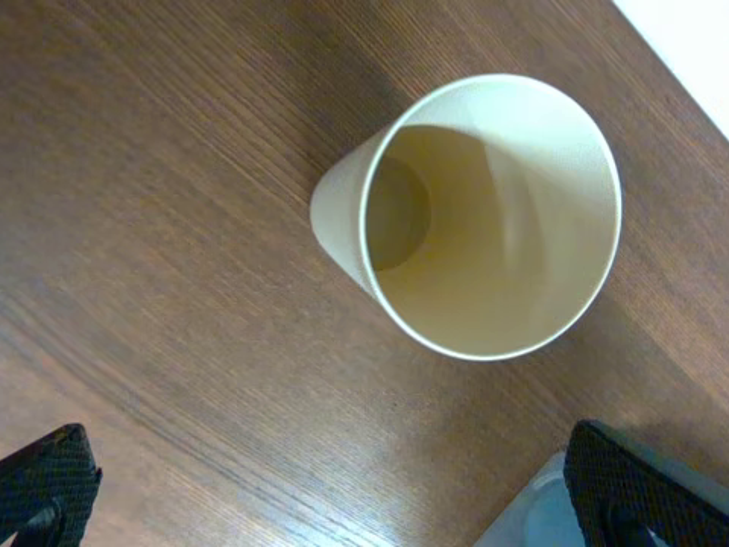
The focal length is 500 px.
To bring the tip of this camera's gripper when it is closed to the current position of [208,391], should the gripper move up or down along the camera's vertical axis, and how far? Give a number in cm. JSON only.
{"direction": "down", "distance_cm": 4.2}

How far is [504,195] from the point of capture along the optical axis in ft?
0.745

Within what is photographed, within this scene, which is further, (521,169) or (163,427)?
(163,427)

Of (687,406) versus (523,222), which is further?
(687,406)

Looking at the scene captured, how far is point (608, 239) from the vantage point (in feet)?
0.567

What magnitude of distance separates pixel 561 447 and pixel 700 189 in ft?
0.732

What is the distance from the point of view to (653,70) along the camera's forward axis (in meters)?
0.365

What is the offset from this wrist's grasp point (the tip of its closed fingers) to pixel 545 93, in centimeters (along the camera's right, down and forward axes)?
(6.4, -9.1, 6.5)

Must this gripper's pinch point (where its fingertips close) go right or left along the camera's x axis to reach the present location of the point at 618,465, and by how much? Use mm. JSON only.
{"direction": "right", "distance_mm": 48}

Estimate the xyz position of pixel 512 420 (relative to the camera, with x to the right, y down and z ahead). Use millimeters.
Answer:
(109, 108, 370)

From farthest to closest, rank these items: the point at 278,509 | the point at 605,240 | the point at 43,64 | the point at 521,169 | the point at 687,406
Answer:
the point at 687,406
the point at 278,509
the point at 43,64
the point at 521,169
the point at 605,240

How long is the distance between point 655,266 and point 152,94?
0.373 m

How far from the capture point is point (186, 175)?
0.293m

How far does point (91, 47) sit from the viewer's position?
27.1cm

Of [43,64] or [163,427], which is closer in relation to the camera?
[43,64]

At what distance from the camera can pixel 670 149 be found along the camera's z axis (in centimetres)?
37.6

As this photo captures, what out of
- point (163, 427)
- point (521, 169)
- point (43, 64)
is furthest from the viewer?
point (163, 427)

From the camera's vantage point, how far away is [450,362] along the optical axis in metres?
0.352

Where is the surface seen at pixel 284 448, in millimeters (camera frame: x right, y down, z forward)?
(-54, 118, 329)

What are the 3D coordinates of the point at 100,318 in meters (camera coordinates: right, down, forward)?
(-0.160, 0.027, 0.289)

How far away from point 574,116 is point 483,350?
0.083 metres

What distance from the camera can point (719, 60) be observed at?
1.114 ft

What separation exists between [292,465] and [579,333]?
0.229 meters

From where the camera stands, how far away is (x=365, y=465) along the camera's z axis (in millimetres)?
345

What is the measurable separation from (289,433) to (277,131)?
19.7 cm

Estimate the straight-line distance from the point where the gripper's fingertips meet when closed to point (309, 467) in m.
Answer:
0.261

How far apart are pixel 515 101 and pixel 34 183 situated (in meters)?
0.262
